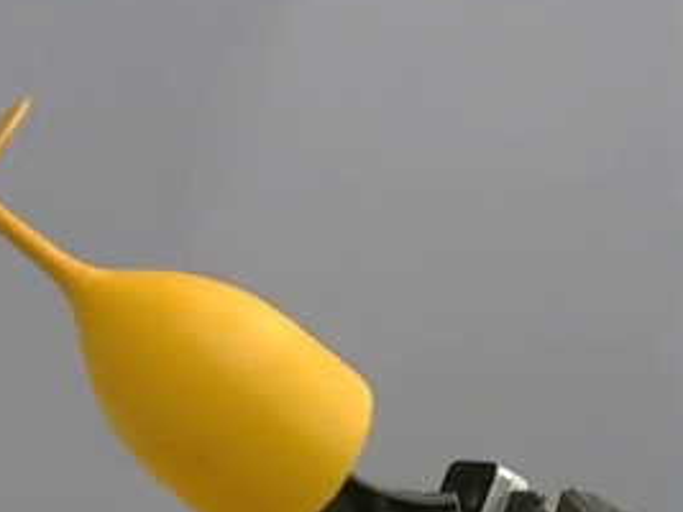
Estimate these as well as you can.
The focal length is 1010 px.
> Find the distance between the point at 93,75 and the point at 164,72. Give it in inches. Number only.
2.0
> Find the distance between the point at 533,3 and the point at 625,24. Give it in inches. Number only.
2.6
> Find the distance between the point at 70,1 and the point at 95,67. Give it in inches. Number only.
1.9
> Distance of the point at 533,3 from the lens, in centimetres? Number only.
72.1
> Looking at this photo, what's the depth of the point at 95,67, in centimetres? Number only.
72.4
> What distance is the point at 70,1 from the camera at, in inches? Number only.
28.4
